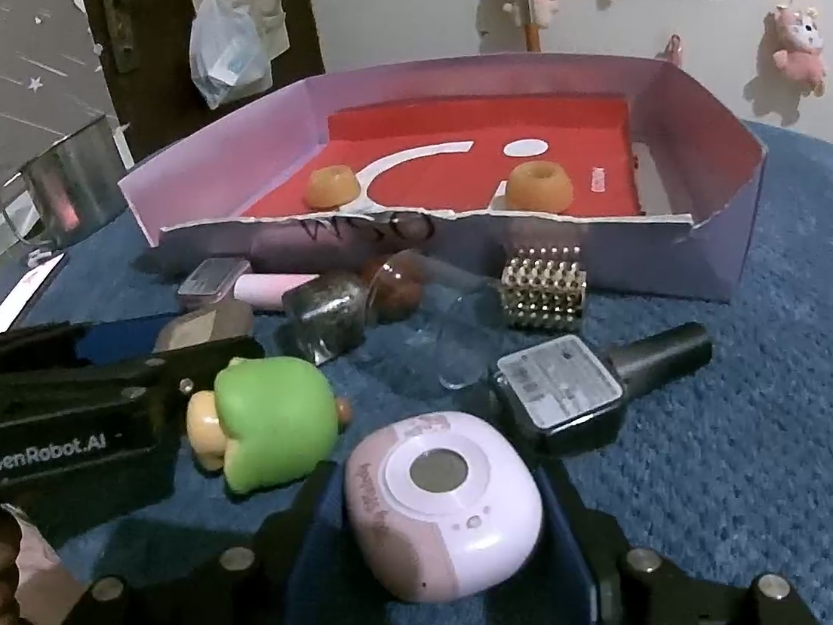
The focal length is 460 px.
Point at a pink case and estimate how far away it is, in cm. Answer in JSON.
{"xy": [444, 514], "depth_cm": 9.6}
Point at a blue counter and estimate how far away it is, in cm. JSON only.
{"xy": [814, 435], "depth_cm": 11.6}
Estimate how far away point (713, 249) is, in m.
0.15
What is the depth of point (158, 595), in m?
0.07
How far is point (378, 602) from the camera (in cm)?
10.7
